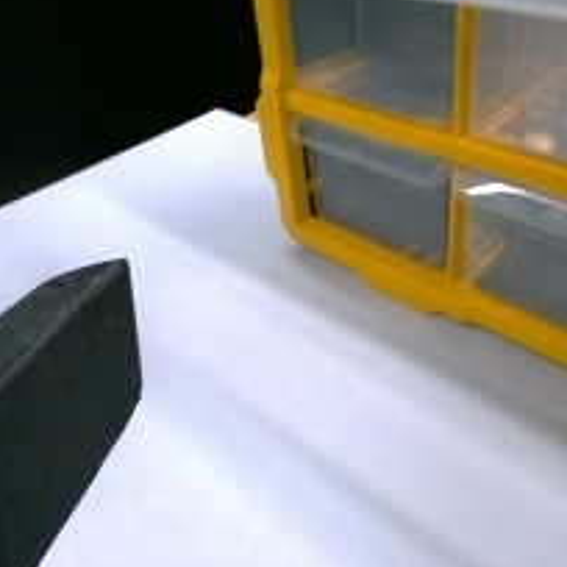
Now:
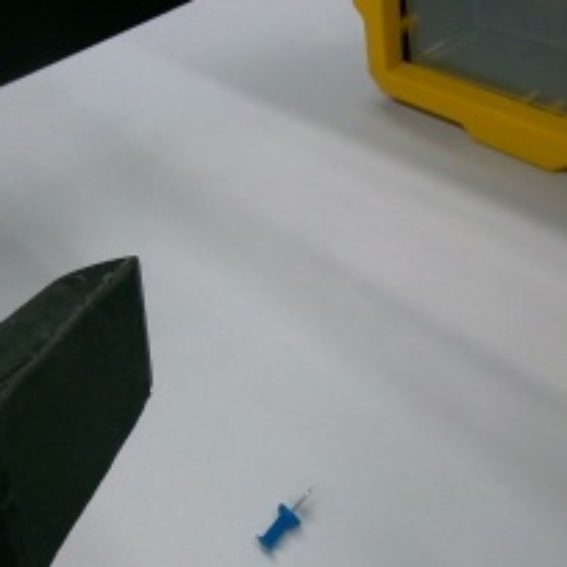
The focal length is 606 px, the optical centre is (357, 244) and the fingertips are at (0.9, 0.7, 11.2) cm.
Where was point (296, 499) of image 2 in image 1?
out of view
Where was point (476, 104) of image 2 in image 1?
[367, 256]
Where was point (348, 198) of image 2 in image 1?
[257, 339]
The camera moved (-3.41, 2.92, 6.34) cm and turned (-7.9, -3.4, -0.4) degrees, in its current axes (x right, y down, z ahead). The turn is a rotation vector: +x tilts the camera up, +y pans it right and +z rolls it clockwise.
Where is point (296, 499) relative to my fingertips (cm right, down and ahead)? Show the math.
Match in image 1: out of view, so can't triangulate
Depth by eye ≈ 19.9 cm
Right of the camera = (x − centre x) × depth ÷ focal length = (296 − 357) × 19.9 ÷ 606 = -2.0 cm
Down from the camera = (y − centre y) × depth ÷ focal length = (499 − 244) × 19.9 ÷ 606 = 8.4 cm
Offset = (right, down, depth) − fingertips = (-2.0, 8.4, 19.9) − (0.9, 0.7, 11.2) = (-2.9, 7.7, 8.7) cm
Between the fingers? no
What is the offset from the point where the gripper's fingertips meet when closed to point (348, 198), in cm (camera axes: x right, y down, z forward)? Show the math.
Match in image 1: (257, 339)
Lens distortion: small
Corrected for the turn = (257, 339) rotated by (7.9, 3.4, 0.4) degrees = (294, 254)
Disparity in y = 254 − 198 = 56 px
Pixels from centre = 254 − 244 = 10 px
Depth = (focal length × move down − pixels from centre × move ahead) ÷ disparity = (606 × 2.92 − 10 × 6.34) ÷ 56 = (1769.52 − 63.4) ÷ 56 = 1706.12 ÷ 56 = 30.5 cm
Right of the camera = (x − centre x) × depth ÷ focal length = (348 − 357) × 30.5 ÷ 606 = -0.5 cm
Down from the camera = (y − centre y) × depth ÷ focal length = (198 − 244) × 30.5 ÷ 606 = -2.3 cm
Offset = (right, down, depth) − fingertips = (-0.5, -2.3, 30.5) − (0.9, 0.7, 11.2) = (-1.4, -3.0, 19.3) cm
Between the fingers? no
